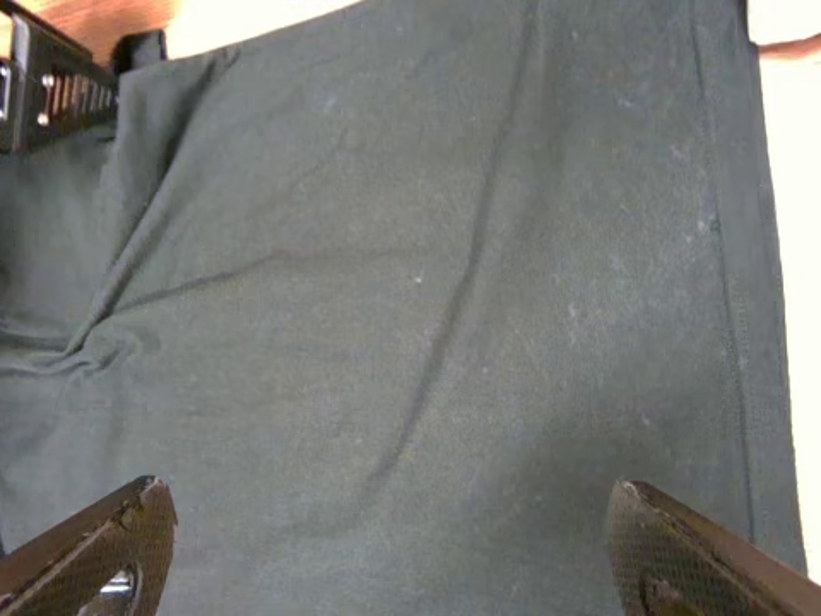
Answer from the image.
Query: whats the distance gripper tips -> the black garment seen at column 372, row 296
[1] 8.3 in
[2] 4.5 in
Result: [1]
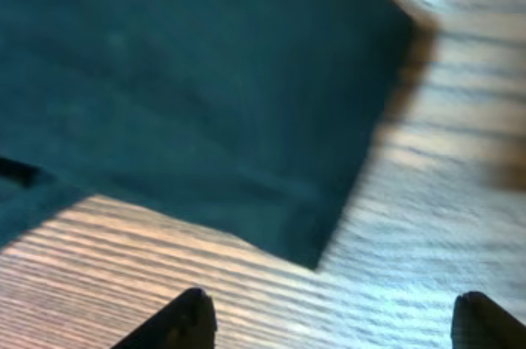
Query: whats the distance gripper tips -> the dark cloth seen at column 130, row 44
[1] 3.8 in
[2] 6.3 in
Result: [1]
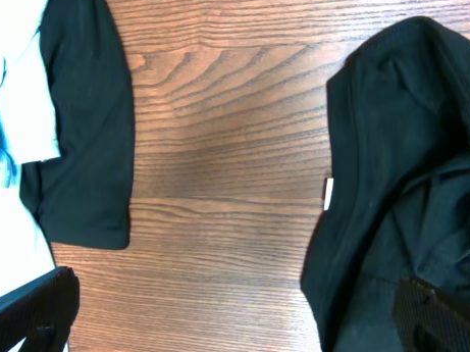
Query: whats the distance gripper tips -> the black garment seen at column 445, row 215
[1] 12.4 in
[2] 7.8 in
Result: [2]
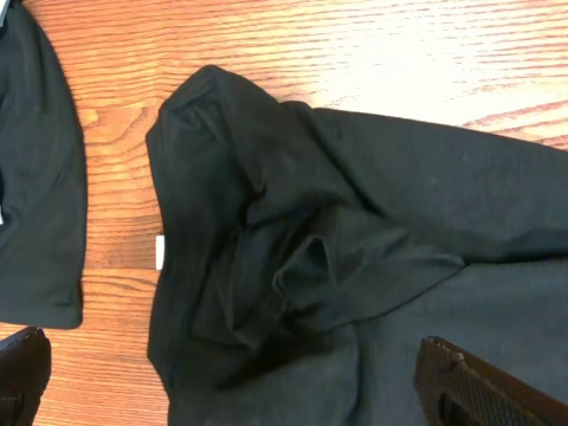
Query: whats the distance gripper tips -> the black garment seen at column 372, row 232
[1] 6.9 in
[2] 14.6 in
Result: [1]
